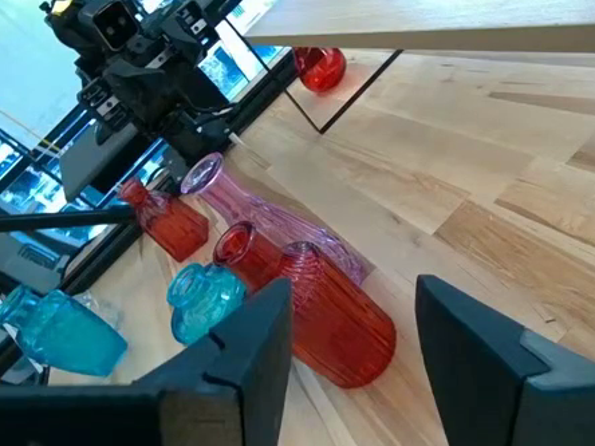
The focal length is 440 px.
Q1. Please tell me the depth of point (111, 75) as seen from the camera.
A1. Around 0.474 metres.

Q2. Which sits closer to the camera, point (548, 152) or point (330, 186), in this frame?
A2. The nearer one is point (548, 152).

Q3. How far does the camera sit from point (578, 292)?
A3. Maybe 0.226 metres.

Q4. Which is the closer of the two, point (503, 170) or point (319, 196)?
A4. The closer one is point (503, 170).

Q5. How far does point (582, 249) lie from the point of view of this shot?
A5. Roughly 0.239 metres from the viewpoint.

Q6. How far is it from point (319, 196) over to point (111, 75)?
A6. roughly 0.260 metres

